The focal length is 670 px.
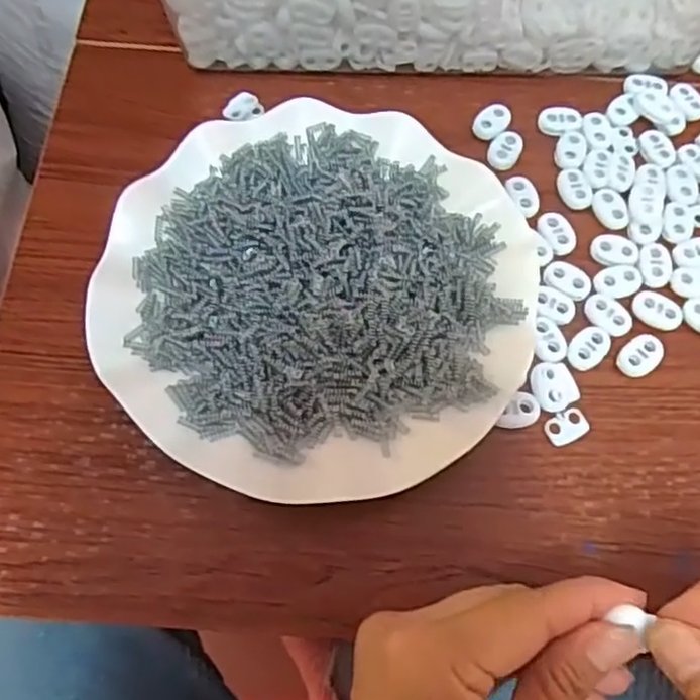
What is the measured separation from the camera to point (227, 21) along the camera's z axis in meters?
0.33

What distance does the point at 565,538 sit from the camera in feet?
0.91

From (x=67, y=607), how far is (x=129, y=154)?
0.21 meters

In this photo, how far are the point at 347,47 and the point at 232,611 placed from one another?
0.906 ft

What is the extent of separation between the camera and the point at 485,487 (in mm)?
281

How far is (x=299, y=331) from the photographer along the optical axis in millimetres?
289

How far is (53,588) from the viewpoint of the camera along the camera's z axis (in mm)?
264

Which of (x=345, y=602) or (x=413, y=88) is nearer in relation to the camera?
(x=345, y=602)

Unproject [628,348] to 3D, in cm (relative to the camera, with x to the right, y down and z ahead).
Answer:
(12.6, -0.1, 30.2)

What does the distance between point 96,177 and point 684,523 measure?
1.019 feet

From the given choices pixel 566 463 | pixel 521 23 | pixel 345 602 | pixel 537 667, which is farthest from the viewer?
pixel 521 23

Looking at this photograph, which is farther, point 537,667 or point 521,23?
point 521,23

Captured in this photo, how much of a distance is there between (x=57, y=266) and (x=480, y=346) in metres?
0.20

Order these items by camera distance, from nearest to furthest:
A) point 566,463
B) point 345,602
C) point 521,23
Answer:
point 345,602
point 566,463
point 521,23

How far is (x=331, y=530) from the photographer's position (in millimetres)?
269

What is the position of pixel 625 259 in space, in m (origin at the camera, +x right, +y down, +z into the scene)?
(0.131, -0.043, 0.319)

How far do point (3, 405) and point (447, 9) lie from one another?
0.903ft

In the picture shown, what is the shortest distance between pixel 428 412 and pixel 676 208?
0.559 ft

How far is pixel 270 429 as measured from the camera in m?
0.27

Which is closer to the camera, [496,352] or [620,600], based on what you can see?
[620,600]

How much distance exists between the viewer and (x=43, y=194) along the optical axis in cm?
32.7

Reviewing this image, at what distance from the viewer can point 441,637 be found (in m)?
0.19

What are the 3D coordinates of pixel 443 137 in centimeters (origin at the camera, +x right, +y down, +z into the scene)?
(4.9, -11.1, 34.8)
